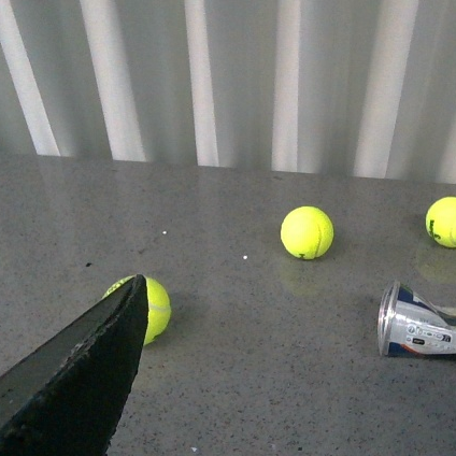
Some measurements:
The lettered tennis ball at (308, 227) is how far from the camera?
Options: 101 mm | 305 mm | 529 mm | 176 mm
529 mm
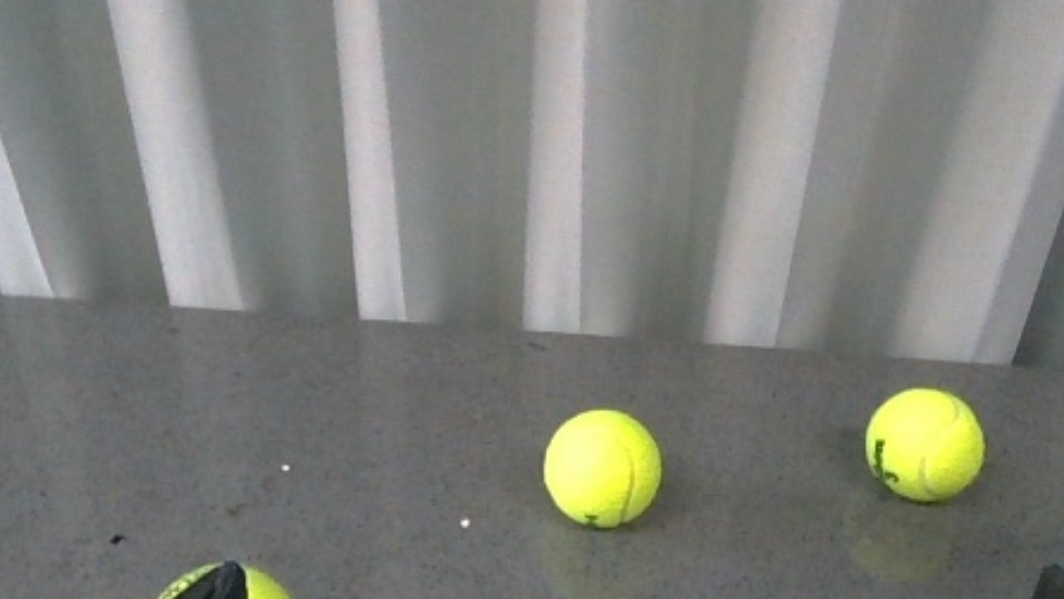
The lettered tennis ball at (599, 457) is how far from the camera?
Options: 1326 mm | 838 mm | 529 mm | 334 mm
529 mm
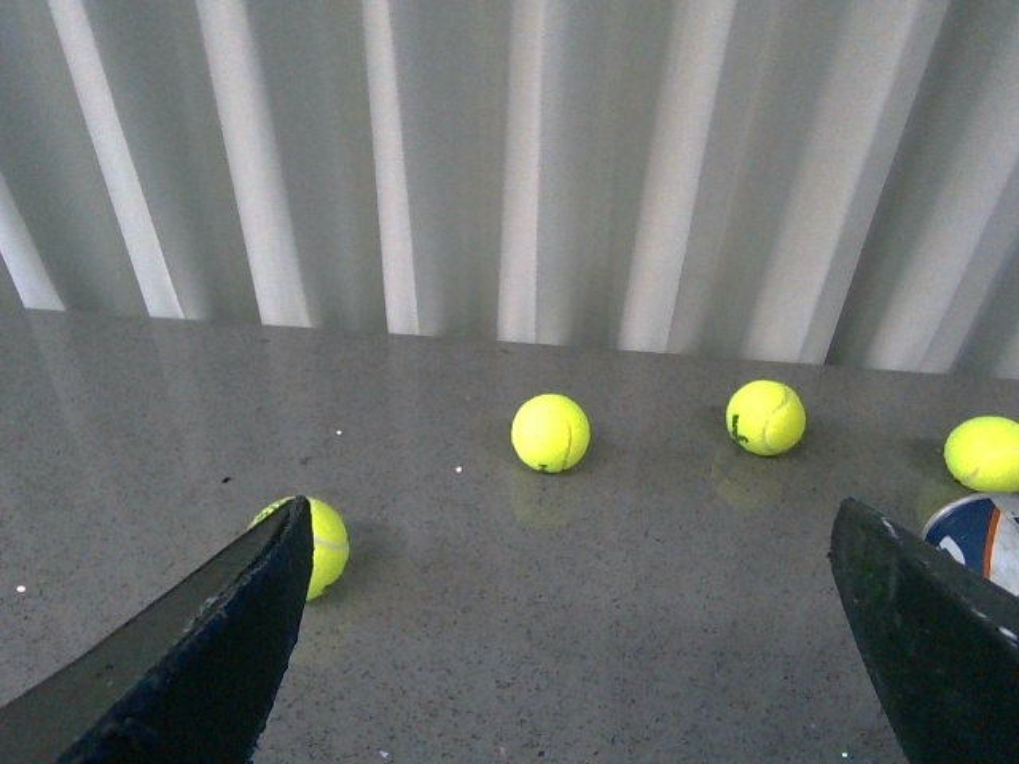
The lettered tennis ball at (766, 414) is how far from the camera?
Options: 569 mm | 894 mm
569 mm
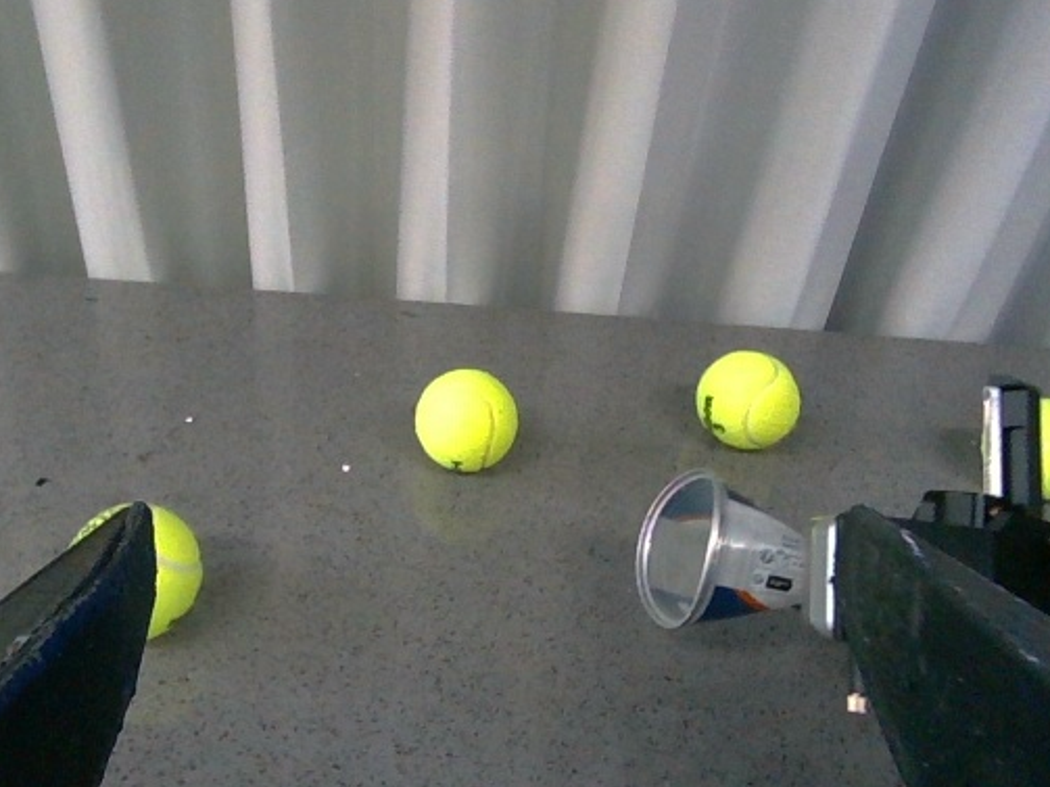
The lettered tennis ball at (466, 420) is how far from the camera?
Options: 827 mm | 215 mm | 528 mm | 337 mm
528 mm
